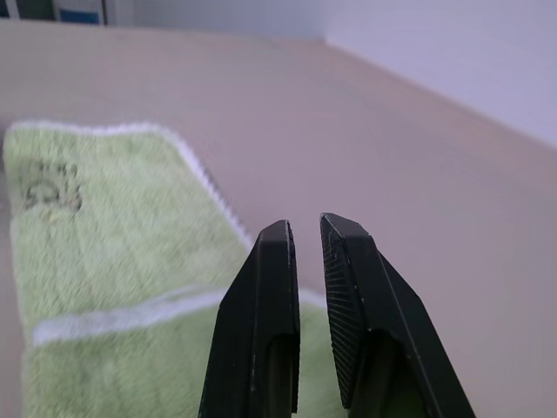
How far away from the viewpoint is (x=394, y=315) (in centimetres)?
6.2

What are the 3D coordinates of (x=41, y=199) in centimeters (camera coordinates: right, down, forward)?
(-15.2, -0.6, 22.2)

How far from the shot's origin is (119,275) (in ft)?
0.602

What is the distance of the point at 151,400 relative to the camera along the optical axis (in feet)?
0.434

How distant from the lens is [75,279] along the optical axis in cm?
17.7

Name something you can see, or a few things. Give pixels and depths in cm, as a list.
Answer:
- towel [96, 226]: 21.1 cm

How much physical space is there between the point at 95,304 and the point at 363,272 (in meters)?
0.148

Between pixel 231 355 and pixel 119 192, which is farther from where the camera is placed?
pixel 119 192

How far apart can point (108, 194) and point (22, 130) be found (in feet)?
0.385

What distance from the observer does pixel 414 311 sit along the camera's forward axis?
0.064 meters

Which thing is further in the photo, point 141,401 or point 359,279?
point 141,401

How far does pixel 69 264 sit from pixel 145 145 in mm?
142

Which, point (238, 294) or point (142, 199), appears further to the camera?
point (142, 199)

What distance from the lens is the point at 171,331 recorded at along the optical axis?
6.29 inches

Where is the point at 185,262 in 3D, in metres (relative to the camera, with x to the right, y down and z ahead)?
(-0.051, 0.031, 0.199)

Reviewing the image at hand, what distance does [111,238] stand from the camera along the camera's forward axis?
205 mm

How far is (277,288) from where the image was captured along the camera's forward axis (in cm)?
6.7

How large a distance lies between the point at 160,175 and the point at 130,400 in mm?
172
